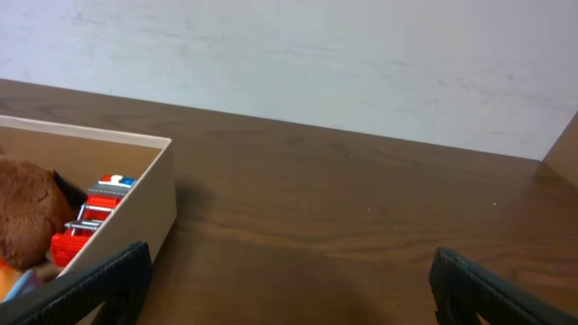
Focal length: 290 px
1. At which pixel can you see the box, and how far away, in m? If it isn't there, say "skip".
(144, 212), 0.239 m
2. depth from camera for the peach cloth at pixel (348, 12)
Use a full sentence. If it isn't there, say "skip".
skip
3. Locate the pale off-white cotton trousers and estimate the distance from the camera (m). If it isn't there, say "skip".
skip
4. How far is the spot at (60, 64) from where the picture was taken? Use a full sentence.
From the lens, the spot at (60, 64) is about 0.573 m away.
